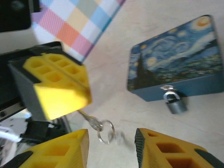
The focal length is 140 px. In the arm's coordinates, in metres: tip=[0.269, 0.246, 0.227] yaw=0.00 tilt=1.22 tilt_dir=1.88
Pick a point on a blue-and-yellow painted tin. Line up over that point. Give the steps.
Blue-and-yellow painted tin: pixel (175, 61)
Spot straight below the gripper: (196, 166)
Offset right in the picture ≈ 0.038 m, ignoring height (the point only appears left of the landing spot because of the viewpoint)
Offset up in the picture ≈ 0.156 m
Picture right, in the arm's axes = (cos(yaw), sin(yaw)) = (cos(0.00), sin(0.00)) = (1.000, 0.000)
Picture up, in the arm's axes = (-sin(yaw), cos(yaw)) = (0.000, 1.000)
Move = offset right · picture right + offset up · picture up = 0.038 · (1.000, 0.000) + 0.156 · (0.000, 1.000) = (0.038, 0.156) m
Goal = tip + move = (0.269, 0.246) + (0.038, 0.156) = (0.307, 0.402) m
Distance to move = √(0.038² + 0.156²) = 0.161 m
Lined up before the move (within 0.02 m)? 0.161 ≥ 0.02, so no
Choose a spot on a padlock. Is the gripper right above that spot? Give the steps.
Padlock: pixel (174, 102)
Spot straight below the gripper: (196, 166)
Offset right in the picture ≈ 0.004 m
Offset up in the picture ≈ 0.105 m
Picture right, in the arm's axes = (cos(yaw), sin(yaw)) = (cos(0.00), sin(0.00)) = (1.000, 0.000)
Picture up, in the arm's axes = (-sin(yaw), cos(yaw)) = (0.000, 1.000)
Move = offset right · picture right + offset up · picture up = 0.004 · (1.000, 0.000) + 0.105 · (0.000, 1.000) = (0.004, 0.105) m
Goal = tip + move = (0.269, 0.246) + (0.004, 0.105) = (0.273, 0.351) m
Distance to move = √(0.004² + 0.105²) = 0.105 m
Lined up (within 0.02 m)? 0.105 ≥ 0.02, so no
